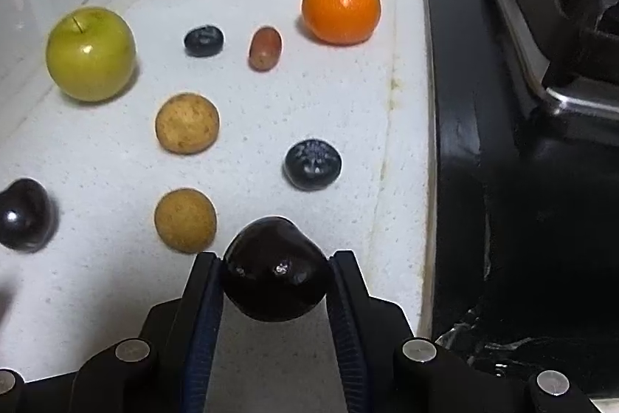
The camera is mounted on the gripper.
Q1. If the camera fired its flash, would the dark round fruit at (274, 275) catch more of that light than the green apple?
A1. yes

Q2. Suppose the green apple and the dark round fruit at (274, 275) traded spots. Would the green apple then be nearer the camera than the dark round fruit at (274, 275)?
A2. yes

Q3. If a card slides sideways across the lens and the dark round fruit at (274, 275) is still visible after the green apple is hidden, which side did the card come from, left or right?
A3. left

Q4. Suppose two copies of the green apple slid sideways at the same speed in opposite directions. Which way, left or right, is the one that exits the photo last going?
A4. right

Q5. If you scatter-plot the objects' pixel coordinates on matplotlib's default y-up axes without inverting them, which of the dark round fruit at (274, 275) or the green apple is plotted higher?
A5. the dark round fruit

